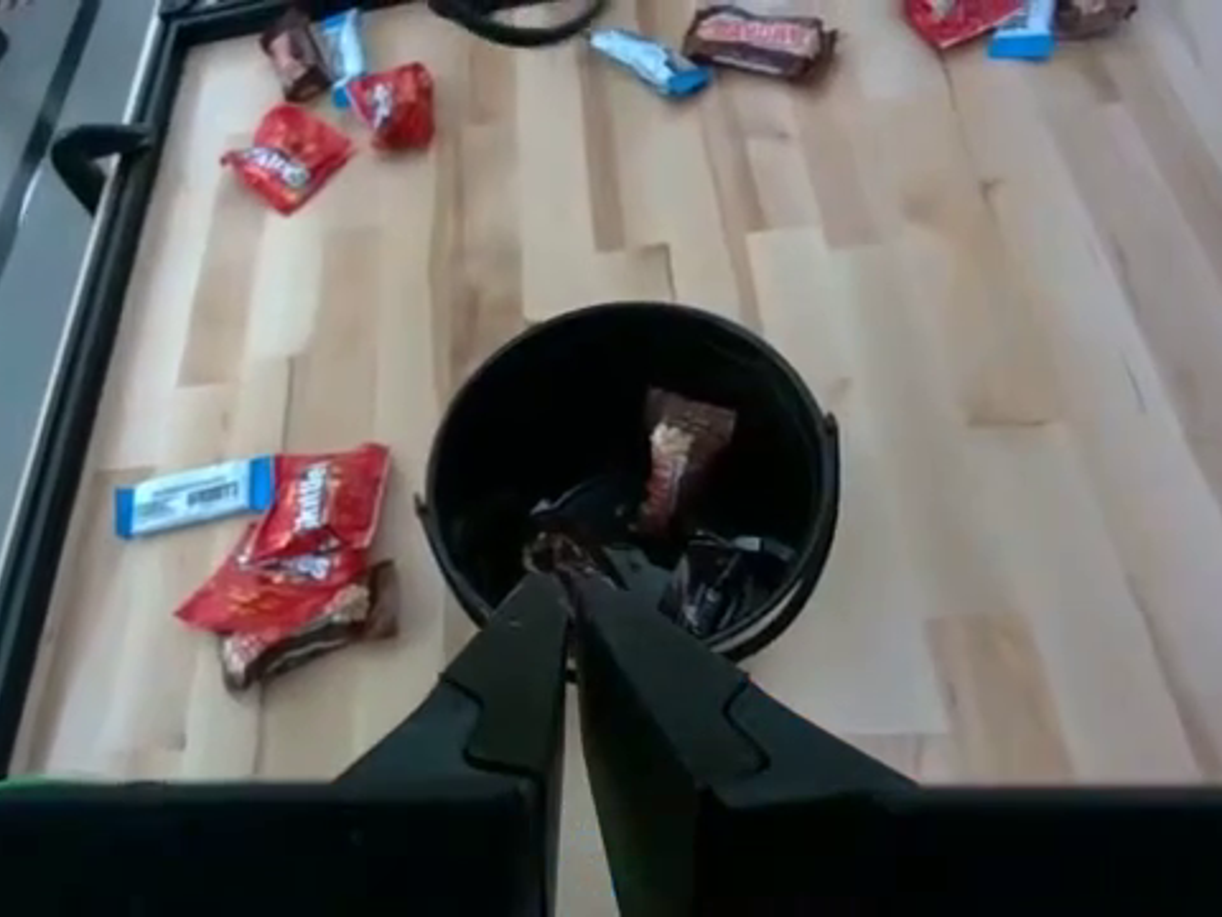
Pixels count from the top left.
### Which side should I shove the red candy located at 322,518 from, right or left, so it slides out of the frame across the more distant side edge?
left

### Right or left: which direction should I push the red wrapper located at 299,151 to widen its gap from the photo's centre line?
left

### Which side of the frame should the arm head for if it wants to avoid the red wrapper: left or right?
right

